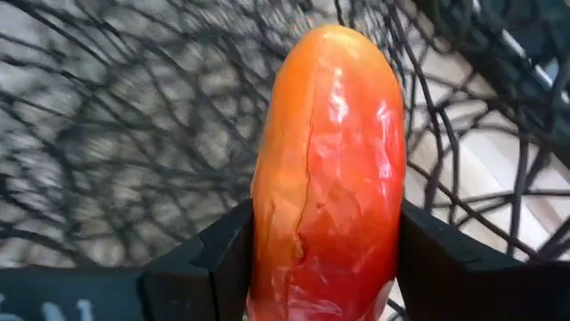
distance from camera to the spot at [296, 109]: 83 mm
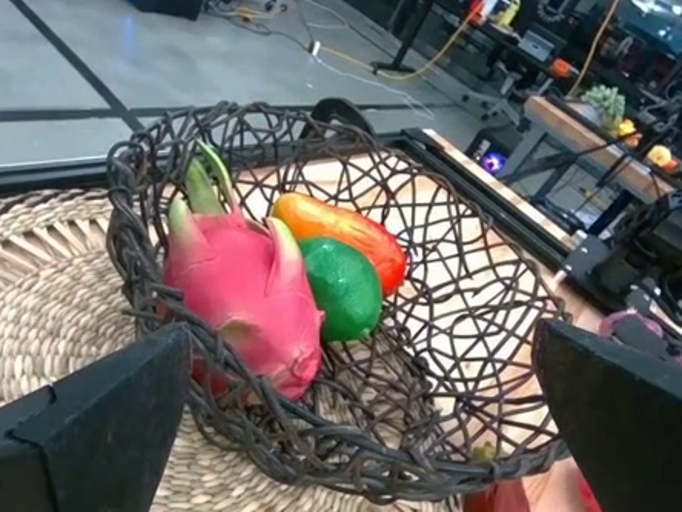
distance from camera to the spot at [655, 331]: 561 mm
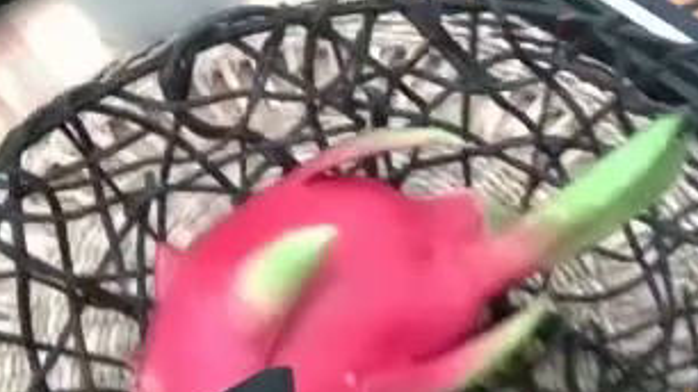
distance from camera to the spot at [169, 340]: 230 mm
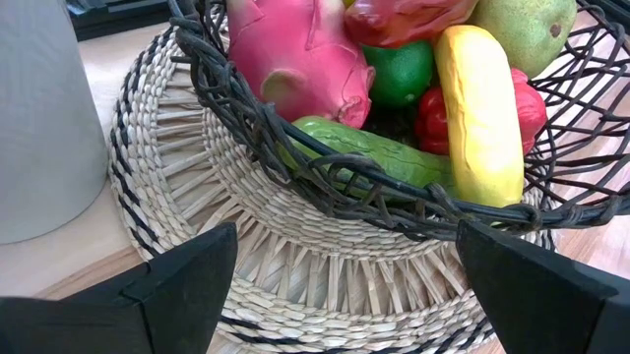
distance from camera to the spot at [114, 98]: 248 mm
